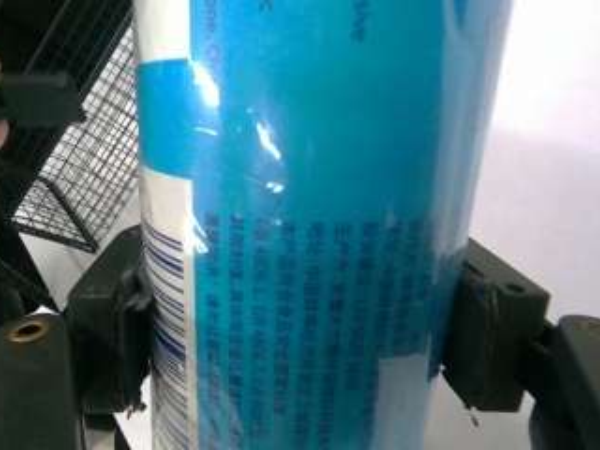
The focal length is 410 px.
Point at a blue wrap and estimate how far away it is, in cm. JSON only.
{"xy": [323, 188], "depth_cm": 5.4}
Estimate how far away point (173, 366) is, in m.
0.070
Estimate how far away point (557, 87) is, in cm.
17.7
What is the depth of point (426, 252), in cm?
6.1
